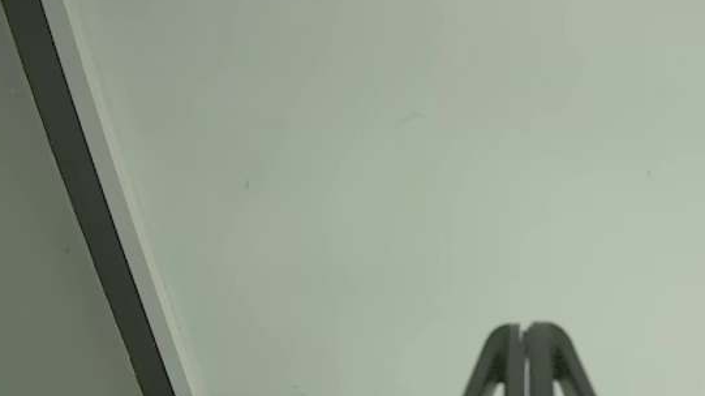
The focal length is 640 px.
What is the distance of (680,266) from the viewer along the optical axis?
0.62 meters

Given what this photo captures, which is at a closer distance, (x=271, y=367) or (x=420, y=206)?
(x=420, y=206)

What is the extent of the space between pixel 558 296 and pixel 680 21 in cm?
30.6

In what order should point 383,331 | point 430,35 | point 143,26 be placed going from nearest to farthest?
1. point 430,35
2. point 143,26
3. point 383,331

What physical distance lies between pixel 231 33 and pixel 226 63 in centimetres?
2.9

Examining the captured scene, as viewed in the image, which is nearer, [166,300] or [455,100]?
[455,100]

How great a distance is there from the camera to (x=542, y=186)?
2.071ft

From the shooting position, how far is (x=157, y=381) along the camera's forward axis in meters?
0.86

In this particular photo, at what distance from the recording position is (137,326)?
0.82 metres

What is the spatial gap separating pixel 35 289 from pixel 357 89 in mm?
390

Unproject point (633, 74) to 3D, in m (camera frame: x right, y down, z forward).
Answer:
(0.257, -0.117, 0.566)

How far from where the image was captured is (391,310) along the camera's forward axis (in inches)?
28.95

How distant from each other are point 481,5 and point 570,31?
0.08 meters

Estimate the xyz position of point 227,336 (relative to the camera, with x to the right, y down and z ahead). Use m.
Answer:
(-0.148, 0.169, 0.809)

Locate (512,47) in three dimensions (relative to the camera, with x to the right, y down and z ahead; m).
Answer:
(0.146, -0.139, 0.588)

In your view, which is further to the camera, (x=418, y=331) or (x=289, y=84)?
(x=418, y=331)

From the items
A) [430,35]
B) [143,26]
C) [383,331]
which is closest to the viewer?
[430,35]

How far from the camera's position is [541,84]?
0.59 m

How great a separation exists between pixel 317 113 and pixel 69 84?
0.24 m

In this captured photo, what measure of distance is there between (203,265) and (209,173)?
11.4cm

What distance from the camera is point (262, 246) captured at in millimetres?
744

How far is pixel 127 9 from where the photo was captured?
0.67m

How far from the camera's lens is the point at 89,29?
691 mm
